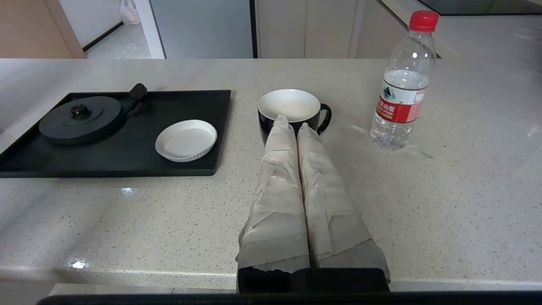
Measured from the camera, the point at <431, 113> is fifty-two centimetres away.
The distance between the lens and the point at <225, 21> is one hundred sixty-three centimetres.
The estimated distance from the point at <129, 145> to the point at <239, 214> is twenty-five centimetres.
From the lens, the point at <205, 103> is about fifty-six centimetres away.
